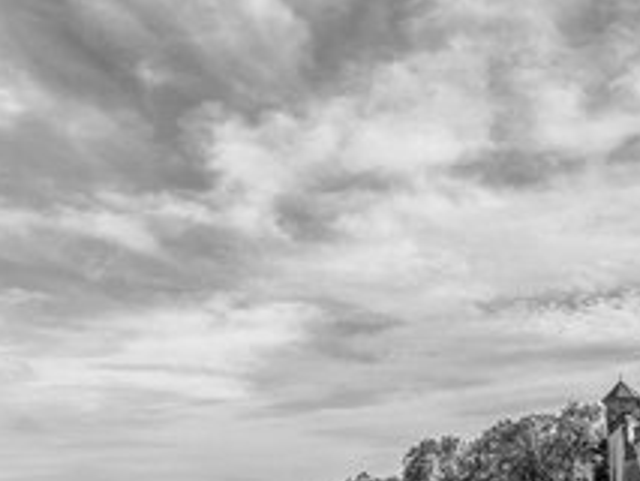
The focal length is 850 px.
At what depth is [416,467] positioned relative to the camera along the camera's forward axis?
7442 centimetres

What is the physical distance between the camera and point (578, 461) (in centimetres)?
4949

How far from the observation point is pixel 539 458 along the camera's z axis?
51.0 metres

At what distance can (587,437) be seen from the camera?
50.3m

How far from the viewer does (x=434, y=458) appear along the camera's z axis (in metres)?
72.8
